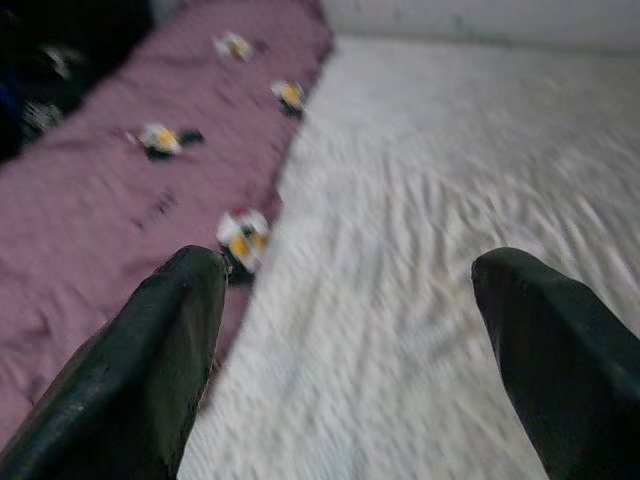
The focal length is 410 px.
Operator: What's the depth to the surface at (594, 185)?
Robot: 0.713 metres.
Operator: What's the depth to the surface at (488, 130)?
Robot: 0.847 metres.
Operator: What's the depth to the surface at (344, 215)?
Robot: 0.642 metres.
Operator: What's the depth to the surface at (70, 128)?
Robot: 0.815 metres.
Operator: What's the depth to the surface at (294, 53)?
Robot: 1.054 metres.
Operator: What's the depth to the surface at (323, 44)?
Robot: 1.096 metres.
